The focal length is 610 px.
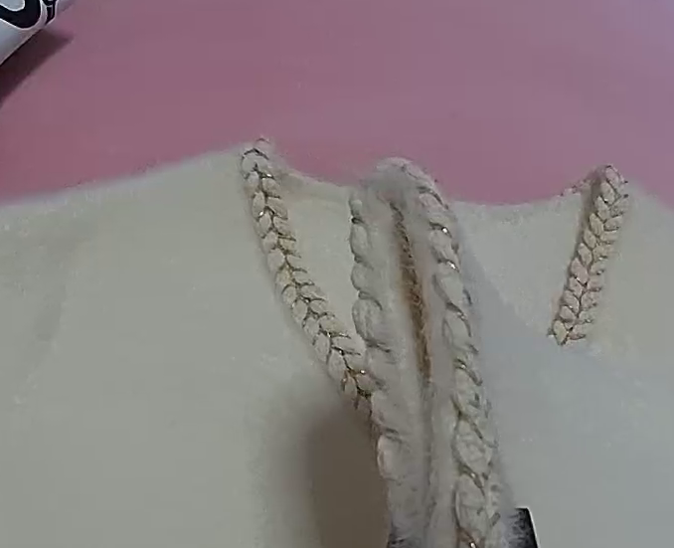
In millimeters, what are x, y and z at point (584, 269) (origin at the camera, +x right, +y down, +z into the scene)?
(115, -4, 272)

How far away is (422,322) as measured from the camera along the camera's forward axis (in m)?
0.11

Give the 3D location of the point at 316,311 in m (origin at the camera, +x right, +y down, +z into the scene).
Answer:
(-0.008, 0.015, 0.254)

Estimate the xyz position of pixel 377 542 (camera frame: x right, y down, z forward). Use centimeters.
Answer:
(1.2, 9.5, 20.4)

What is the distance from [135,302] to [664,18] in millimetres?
492

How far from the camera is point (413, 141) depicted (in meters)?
0.32

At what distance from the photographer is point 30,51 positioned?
345mm

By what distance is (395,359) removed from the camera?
0.10 metres

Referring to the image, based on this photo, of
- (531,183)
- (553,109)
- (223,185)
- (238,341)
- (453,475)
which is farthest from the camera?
(553,109)

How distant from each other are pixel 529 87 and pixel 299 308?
221mm

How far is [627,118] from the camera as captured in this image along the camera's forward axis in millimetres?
364

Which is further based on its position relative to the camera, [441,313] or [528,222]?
[528,222]

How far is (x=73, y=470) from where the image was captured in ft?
0.67

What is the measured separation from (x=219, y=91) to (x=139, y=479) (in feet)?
0.70

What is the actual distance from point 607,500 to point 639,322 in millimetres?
107

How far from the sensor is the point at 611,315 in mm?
261

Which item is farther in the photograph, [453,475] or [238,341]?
[238,341]

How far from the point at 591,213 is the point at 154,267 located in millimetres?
205

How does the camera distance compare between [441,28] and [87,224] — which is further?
[441,28]

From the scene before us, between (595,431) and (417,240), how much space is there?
13.1 centimetres

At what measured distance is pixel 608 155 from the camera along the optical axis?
340 millimetres

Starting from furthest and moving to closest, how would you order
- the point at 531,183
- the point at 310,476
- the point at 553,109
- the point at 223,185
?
the point at 553,109 > the point at 531,183 > the point at 223,185 > the point at 310,476

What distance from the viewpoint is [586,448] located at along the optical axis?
194 millimetres
